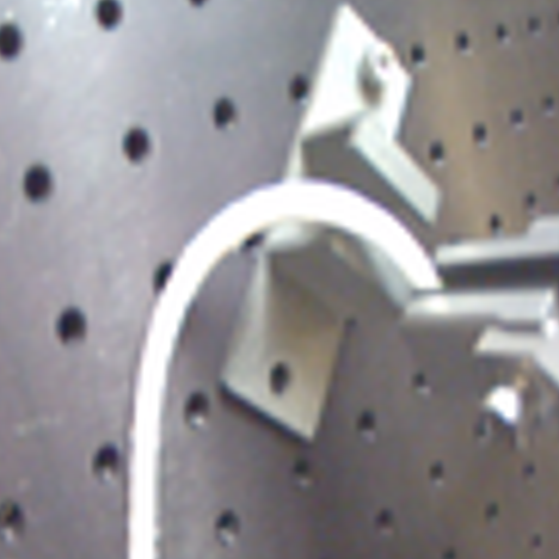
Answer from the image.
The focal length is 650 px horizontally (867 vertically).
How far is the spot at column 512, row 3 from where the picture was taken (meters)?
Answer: 0.232 meters
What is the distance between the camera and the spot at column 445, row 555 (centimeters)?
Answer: 21.1 centimeters
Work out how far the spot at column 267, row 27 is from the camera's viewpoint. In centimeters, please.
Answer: 16.6 centimeters
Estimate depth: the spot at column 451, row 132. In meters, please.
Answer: 0.207 meters
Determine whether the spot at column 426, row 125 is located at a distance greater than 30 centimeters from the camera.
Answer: no
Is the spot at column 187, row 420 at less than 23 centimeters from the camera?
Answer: yes
